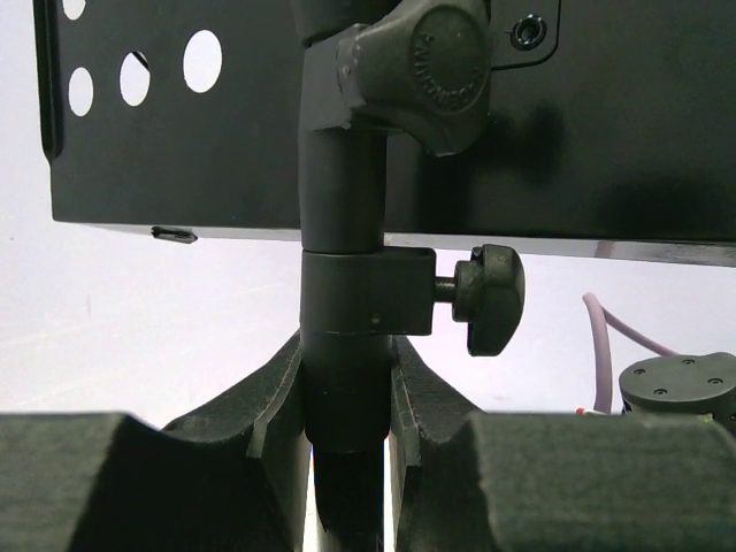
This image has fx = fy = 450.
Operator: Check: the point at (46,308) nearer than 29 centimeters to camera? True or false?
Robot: False
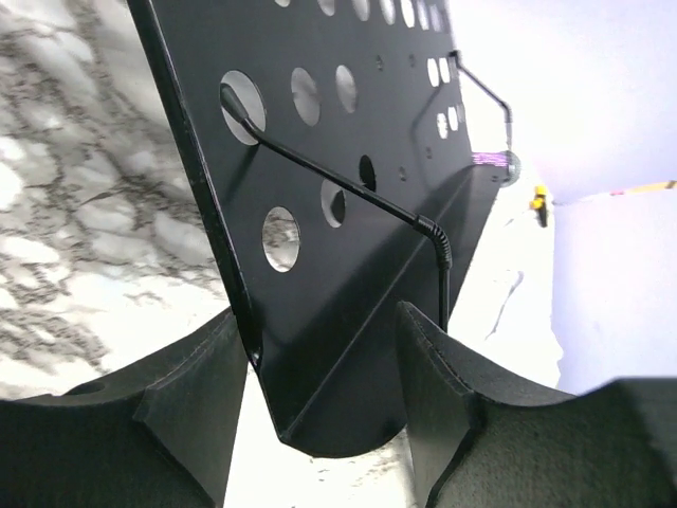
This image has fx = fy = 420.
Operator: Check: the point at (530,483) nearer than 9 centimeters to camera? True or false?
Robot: True
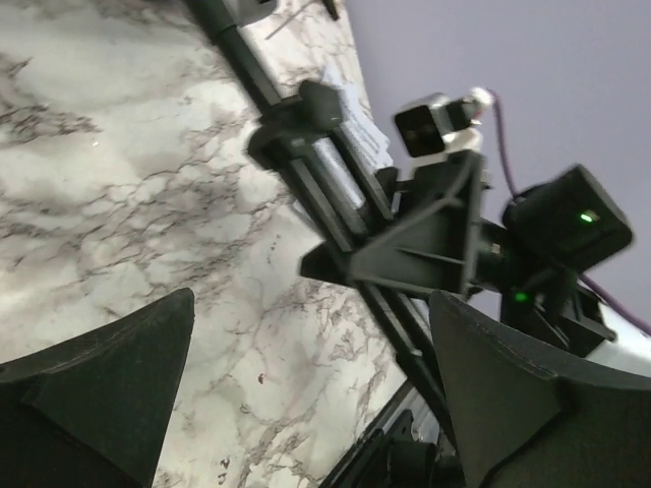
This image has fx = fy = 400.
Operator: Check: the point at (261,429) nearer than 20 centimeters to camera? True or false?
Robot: False
